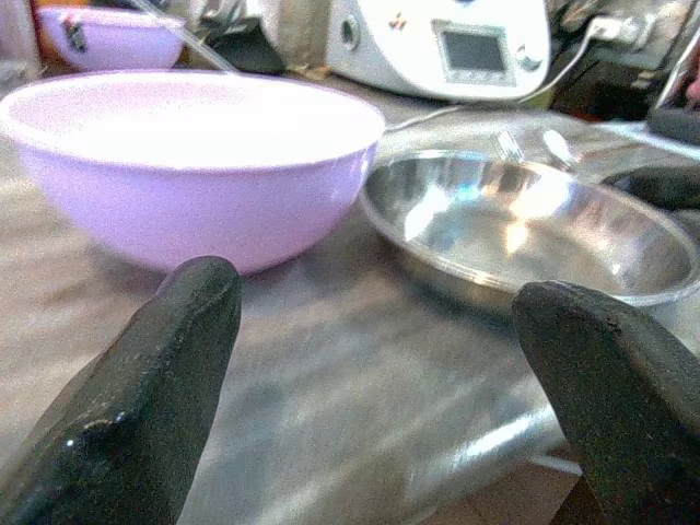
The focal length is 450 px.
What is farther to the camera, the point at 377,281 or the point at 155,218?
the point at 377,281

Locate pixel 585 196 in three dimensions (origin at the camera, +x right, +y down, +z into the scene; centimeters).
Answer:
(13.2, -3.8, 25.2)

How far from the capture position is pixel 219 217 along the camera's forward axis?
0.470 ft

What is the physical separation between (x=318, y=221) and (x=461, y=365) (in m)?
0.08

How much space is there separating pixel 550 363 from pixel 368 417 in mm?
65

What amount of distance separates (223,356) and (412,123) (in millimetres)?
443

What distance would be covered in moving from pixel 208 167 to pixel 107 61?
43.6cm

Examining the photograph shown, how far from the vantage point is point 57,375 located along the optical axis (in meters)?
0.14

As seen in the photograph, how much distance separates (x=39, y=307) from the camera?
0.16 meters

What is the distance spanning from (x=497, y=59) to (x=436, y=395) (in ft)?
1.89

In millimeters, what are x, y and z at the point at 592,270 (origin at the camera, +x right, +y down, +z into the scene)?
(120, 4, 222)

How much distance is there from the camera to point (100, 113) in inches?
8.42

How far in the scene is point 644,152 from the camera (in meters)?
0.50

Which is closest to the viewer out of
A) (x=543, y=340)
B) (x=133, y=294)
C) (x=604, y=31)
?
(x=543, y=340)

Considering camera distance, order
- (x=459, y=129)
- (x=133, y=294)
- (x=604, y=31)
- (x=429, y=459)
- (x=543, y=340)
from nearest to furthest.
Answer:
(x=543, y=340) → (x=429, y=459) → (x=133, y=294) → (x=459, y=129) → (x=604, y=31)

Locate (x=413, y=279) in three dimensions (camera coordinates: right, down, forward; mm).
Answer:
(26, 7, 194)

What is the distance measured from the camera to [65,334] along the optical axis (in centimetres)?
15.2

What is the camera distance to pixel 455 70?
571mm

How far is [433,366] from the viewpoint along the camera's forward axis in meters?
0.15

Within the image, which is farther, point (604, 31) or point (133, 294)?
point (604, 31)

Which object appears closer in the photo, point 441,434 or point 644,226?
point 441,434

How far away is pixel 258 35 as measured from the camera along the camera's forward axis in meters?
0.63

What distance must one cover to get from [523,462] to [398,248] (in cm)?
8.7
